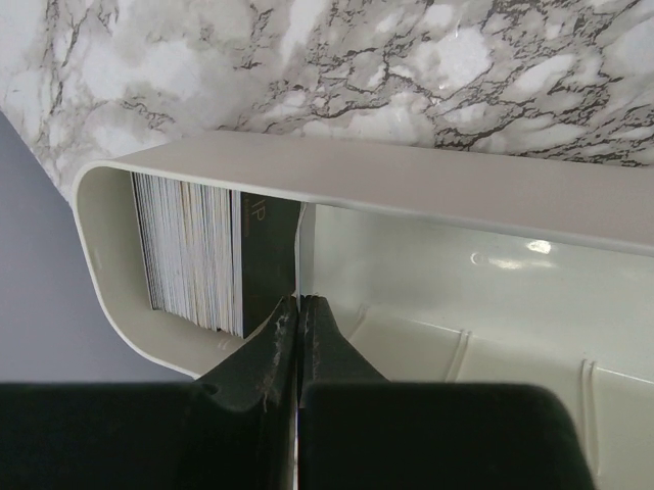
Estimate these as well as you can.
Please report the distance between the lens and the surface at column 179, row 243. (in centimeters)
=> 20.6 cm
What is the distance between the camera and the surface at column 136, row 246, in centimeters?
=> 21.9 cm
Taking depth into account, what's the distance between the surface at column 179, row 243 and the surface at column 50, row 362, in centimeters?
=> 20.6 cm
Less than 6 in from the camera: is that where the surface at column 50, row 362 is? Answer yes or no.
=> no
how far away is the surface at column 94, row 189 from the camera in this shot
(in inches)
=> 7.7 in
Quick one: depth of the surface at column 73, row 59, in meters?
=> 0.274 m
